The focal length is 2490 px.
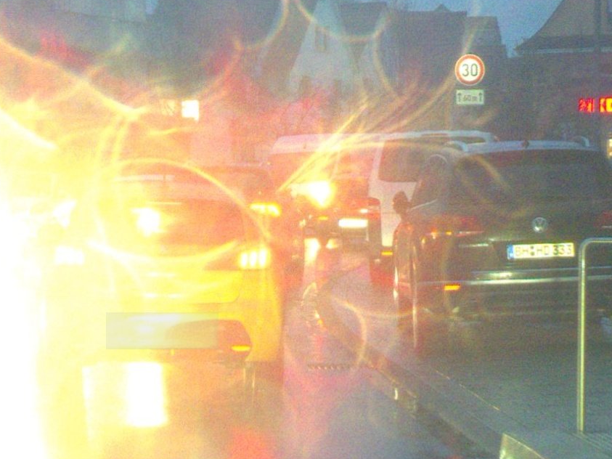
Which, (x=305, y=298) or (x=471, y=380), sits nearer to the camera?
(x=305, y=298)

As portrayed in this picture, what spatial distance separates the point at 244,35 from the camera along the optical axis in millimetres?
61102

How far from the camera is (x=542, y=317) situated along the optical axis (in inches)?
773

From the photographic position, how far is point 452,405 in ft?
54.7

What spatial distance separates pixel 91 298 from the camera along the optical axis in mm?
16360

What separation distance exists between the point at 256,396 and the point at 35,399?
1.45 meters

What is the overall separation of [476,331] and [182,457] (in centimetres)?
440

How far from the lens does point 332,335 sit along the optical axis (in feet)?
53.2

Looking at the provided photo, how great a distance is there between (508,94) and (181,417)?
1258 inches

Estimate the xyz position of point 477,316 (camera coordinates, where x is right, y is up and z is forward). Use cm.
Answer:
(135, -68, 1971)

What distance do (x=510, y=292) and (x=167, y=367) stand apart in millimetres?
4193

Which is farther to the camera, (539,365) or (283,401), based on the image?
(539,365)

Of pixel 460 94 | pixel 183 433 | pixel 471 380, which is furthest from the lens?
pixel 460 94

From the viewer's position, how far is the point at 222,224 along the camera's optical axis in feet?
53.7

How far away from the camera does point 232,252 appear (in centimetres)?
1639

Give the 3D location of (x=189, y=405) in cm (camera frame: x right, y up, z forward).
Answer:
(-76, -114, 1627)

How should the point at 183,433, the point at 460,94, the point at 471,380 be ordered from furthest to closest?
1. the point at 460,94
2. the point at 471,380
3. the point at 183,433

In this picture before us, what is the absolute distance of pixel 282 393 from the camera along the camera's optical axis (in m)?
16.3

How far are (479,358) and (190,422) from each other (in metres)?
3.98

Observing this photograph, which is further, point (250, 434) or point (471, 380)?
point (471, 380)

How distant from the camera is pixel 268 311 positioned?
1644 cm

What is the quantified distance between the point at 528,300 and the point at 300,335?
11.9 feet

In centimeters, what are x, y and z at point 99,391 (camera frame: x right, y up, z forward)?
(-134, -104, 1616)
